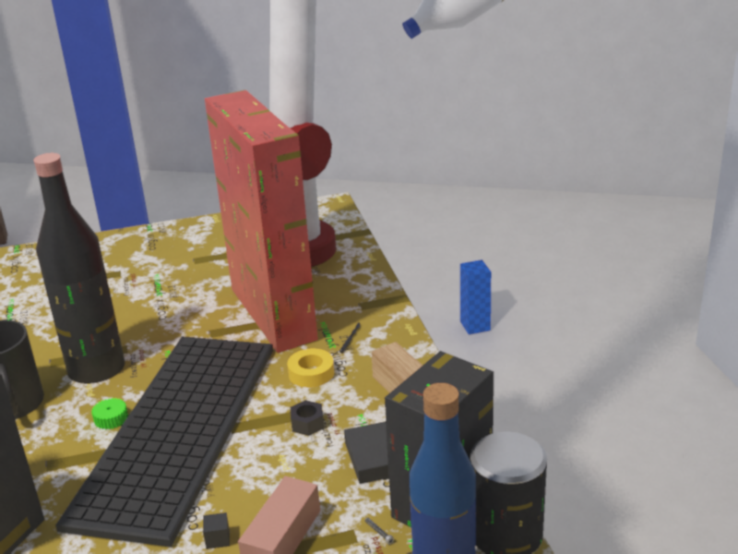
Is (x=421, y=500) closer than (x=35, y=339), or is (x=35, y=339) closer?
(x=421, y=500)

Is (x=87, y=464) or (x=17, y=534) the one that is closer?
(x=17, y=534)

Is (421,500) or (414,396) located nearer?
(421,500)

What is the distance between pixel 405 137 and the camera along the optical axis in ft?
11.992

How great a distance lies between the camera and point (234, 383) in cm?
123.9

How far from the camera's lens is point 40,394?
1.250 metres

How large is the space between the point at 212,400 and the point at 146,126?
2.853 metres

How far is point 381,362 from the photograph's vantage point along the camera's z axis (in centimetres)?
122.8

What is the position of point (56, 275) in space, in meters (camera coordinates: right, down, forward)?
(-0.379, -0.002, 1.202)

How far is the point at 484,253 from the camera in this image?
128.30 inches

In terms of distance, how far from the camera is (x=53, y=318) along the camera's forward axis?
4.098 feet

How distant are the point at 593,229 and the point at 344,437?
7.791 feet

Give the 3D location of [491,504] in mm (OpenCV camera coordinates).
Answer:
(118, 219, 954)

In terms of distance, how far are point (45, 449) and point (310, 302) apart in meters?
0.375

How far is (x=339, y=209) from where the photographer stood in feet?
5.512

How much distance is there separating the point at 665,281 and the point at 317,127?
1.917 metres

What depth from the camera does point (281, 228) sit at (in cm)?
123.7
